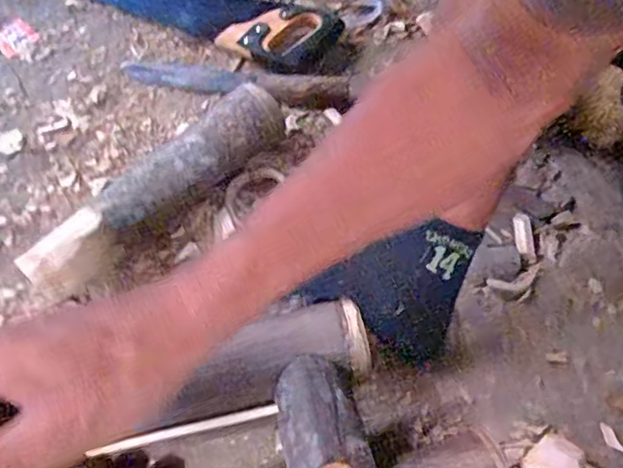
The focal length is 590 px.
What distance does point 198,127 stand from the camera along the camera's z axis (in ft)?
2.139

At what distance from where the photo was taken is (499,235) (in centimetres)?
65.2

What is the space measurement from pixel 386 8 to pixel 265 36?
0.599ft

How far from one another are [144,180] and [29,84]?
11.63 inches

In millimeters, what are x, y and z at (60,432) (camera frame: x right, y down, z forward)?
(-103, 81, 244)

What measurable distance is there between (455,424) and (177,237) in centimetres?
34.5

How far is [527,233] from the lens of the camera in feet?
2.126

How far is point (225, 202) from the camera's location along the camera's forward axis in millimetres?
676

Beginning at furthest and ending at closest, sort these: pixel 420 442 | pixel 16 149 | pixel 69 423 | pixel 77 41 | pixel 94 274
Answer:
pixel 77 41
pixel 16 149
pixel 94 274
pixel 420 442
pixel 69 423

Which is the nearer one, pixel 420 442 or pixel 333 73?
pixel 420 442

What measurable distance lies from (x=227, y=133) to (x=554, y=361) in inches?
16.20

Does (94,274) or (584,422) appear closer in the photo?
(584,422)

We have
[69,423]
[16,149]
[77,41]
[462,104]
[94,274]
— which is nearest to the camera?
[69,423]

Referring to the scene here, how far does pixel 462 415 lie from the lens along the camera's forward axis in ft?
1.823

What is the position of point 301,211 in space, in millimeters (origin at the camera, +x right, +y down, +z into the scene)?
(-5, -12, 317)

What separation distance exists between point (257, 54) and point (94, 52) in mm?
231

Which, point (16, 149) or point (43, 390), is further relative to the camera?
point (16, 149)

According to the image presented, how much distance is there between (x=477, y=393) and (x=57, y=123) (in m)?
0.596

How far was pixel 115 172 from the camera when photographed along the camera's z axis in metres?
0.702

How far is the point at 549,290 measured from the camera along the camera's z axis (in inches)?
24.10

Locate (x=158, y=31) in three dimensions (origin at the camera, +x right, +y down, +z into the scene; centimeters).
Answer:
(-21.8, -28.9, 82.5)

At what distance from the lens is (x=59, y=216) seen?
69.0 centimetres

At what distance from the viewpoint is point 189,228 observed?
66.0 centimetres
